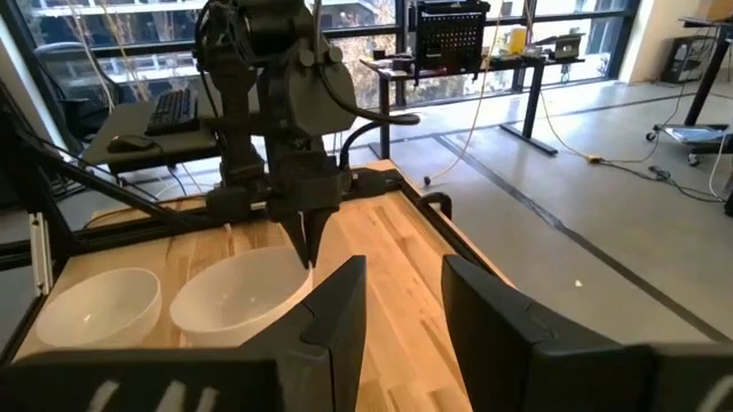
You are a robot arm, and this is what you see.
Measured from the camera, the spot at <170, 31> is 3.361 m away.
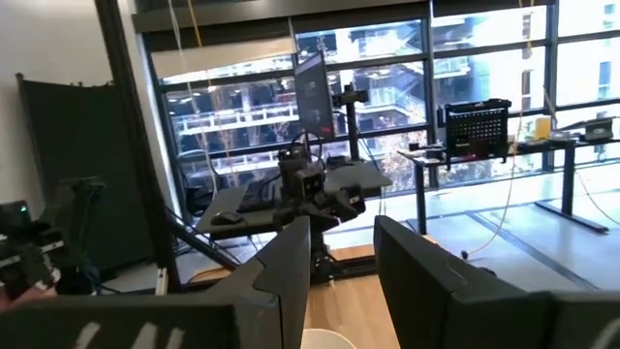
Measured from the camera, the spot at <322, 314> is 0.731 m away.
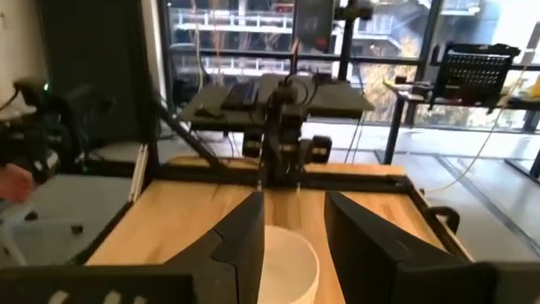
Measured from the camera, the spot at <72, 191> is 2.370 m away.
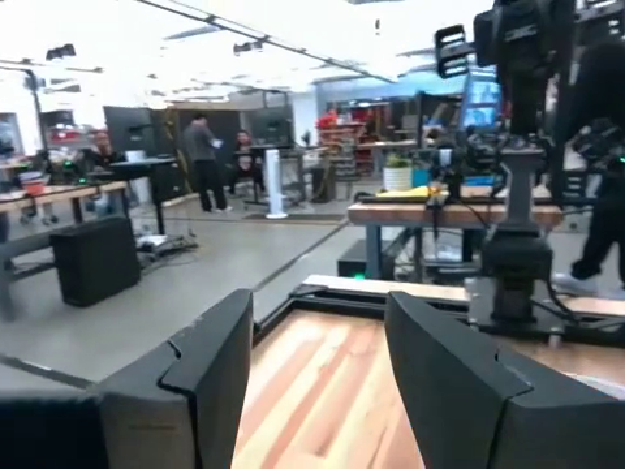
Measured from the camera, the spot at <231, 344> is 0.082 m away.
